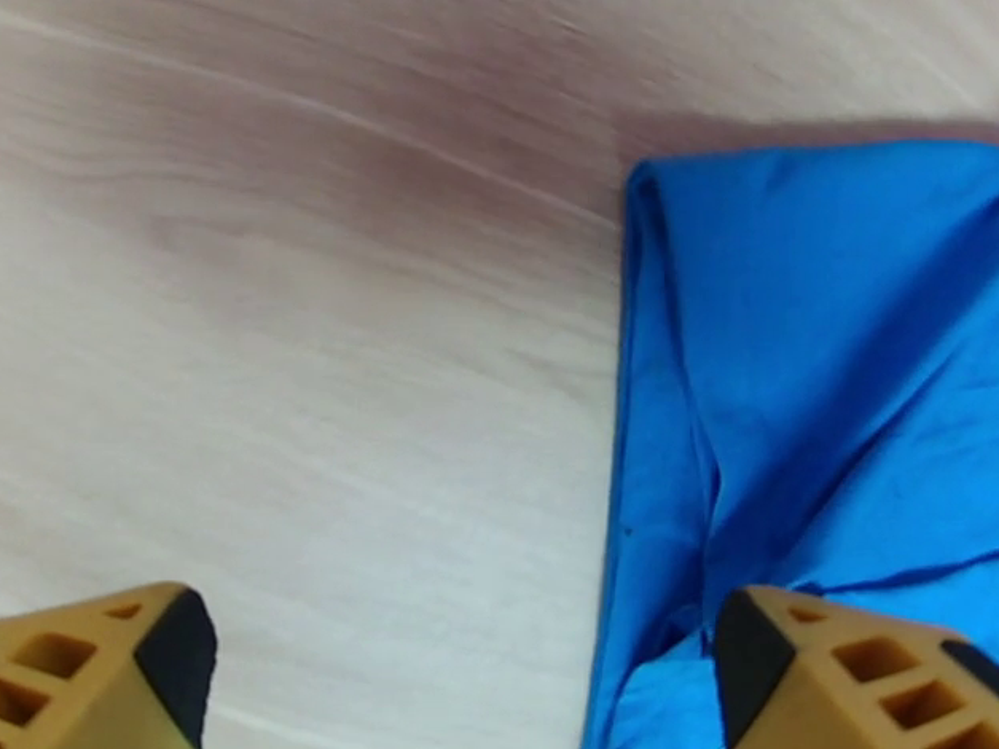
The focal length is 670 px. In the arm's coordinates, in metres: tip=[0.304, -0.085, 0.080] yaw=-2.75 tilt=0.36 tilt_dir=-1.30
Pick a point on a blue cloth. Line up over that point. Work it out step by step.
Blue cloth: at (853, 423)
Spot straight below the gripper: (450, 460)
Error right in the image ≈ 0.114 m
Error up in the image ≈ 0.005 m
Image right, in the arm's axes = (cos(yaw), sin(yaw)) = (cos(-2.75), sin(-2.75)) = (-0.924, -0.382)
Image up, in the arm's axes = (-sin(yaw), cos(yaw)) = (0.382, -0.924)
Move = error right × image right + error up × image up = 0.114 × (-0.924, -0.382) + 0.005 × (0.382, -0.924) = (-0.103, -0.048) m
Target = tip + move = (0.304, -0.085) + (-0.103, -0.048) = (0.201, -0.133) m
Length of the move = √((-0.103)² + (-0.048)²) = 0.114 m
Already lined up (within 0.02 m)? 0.114 ≥ 0.02, so no
